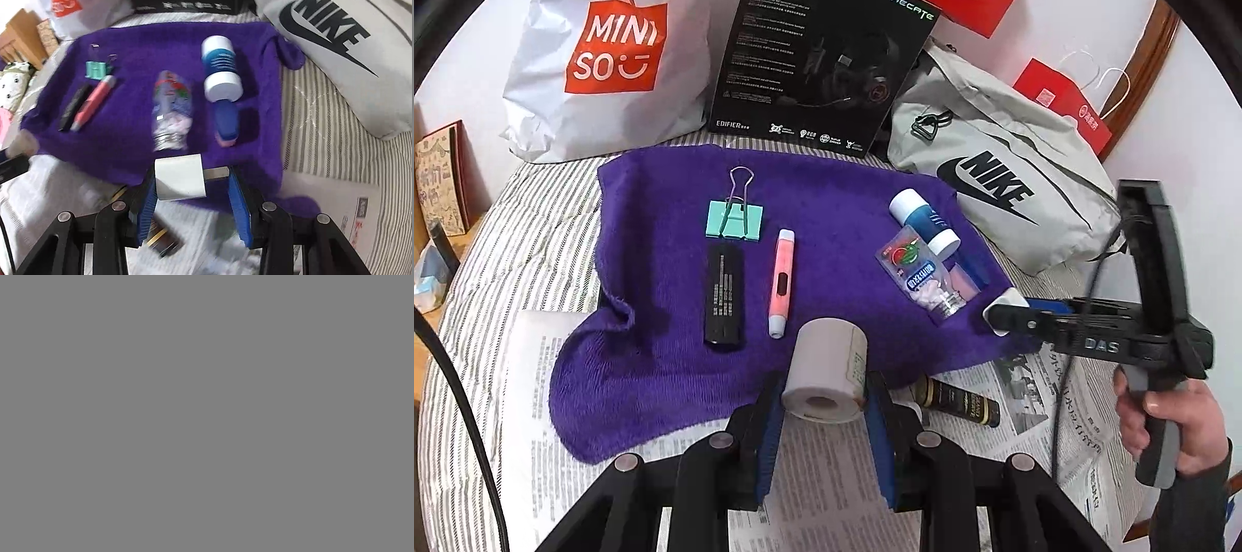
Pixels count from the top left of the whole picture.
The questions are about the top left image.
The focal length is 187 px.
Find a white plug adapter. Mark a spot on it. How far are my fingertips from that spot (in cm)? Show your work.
Where the fingertips would meet: pixel (195, 174), depth ≈ 12.9 cm
White plug adapter: pixel (180, 177), depth ≈ 10.3 cm
Forward = object depth - fingertip depth = 10.3 - 12.9 = -2.6 cm
Right of the fingertips ≈ -0.9 cm
Down from the fingertips ≈ -0.6 cm
Total distance = sqrt(forward^2 + right^2 + down^2) = sqrt((-2.6)^2 + (-0.9)^2 + (-0.6)^2) = 2.8 cm
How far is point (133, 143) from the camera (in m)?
0.191
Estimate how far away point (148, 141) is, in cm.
19.0
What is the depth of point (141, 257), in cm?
13.9
